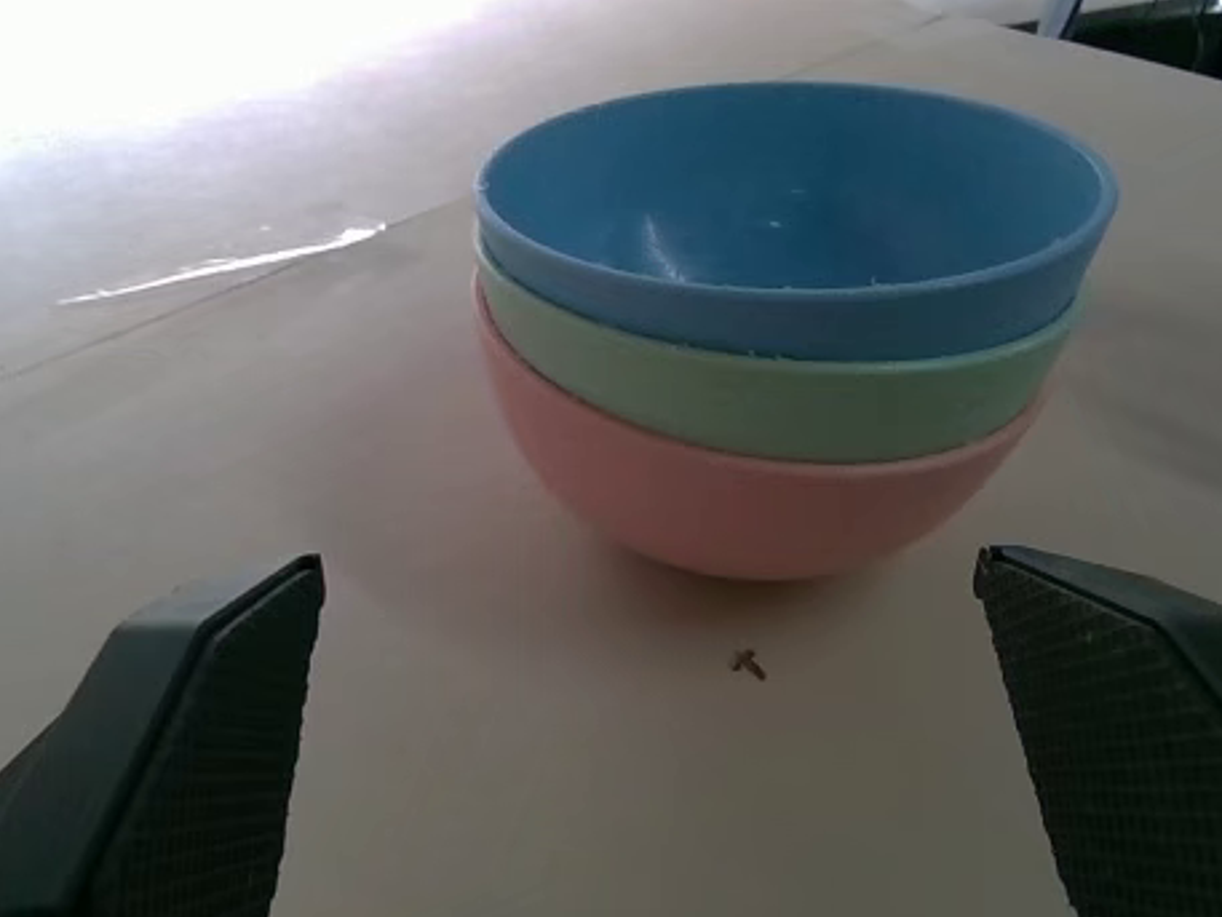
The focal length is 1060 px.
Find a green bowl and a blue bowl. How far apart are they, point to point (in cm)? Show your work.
Green bowl: pixel (808, 410), depth ≈ 18.4 cm
Blue bowl: pixel (760, 220), depth ≈ 28.6 cm
Difference in the image plane ≈ 6.1 cm
Depth difference = 28.6 - 18.4 = 10.2 cm
Distance = sqrt(difference in the image plane^2 + depth difference^2) = sqrt(6.1^2 + 10.2^2) = 11.9 cm
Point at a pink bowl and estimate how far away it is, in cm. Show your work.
Location: (696, 509)
Edge pixels: (507, 416), (964, 502)
Size in the image = sqrt((964 - 507)^2 + (502 - 416)^2) = 465 px
Actual size ≈ 9.6 cm
Distance = focal length * actual size / size in the image = 1060 * 9.6 / 465 = 21.9 cm
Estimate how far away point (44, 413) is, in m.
0.292
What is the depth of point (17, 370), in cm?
30.9
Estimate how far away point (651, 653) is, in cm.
22.4
